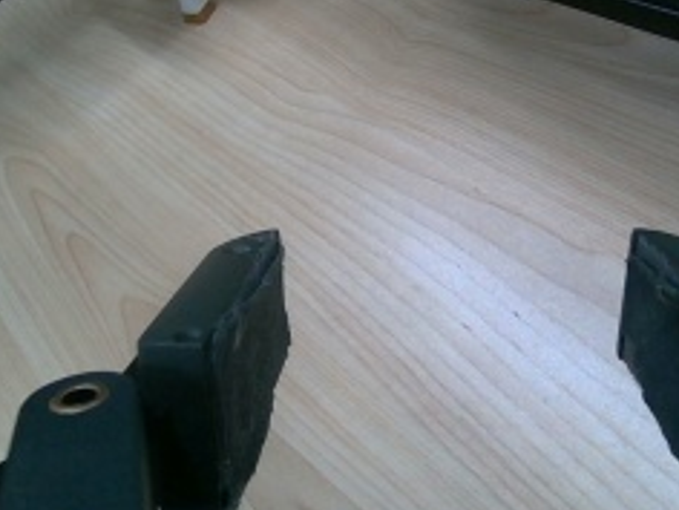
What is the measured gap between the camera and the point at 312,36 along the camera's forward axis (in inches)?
12.89

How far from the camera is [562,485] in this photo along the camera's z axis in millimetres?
178

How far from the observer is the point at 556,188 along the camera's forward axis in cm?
22.8

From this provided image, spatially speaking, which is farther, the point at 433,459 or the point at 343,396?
the point at 343,396

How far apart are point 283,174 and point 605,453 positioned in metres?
0.176

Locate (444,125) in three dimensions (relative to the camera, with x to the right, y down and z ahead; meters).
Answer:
(0.045, -0.055, 0.264)

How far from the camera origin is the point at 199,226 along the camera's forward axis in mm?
287

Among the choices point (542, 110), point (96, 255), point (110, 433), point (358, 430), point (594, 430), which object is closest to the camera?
point (110, 433)

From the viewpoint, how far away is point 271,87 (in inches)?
12.55

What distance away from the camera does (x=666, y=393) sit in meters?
0.083

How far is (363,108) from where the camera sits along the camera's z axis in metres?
0.287

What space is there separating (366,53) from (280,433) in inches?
7.25

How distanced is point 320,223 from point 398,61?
9.2cm

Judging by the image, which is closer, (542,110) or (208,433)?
(208,433)

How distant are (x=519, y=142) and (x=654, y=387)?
173 millimetres

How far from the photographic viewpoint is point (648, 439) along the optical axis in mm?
175

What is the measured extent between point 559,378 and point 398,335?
5.8cm

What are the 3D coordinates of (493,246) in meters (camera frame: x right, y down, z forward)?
(0.057, -0.003, 0.226)

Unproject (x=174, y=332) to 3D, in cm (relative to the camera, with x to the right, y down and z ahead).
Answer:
(-1.8, 0.9, 7.2)

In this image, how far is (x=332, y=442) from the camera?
0.698 ft

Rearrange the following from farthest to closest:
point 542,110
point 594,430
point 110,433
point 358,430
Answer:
point 542,110 > point 358,430 > point 594,430 > point 110,433

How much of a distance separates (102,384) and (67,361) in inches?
8.80

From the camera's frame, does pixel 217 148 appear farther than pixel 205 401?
Yes
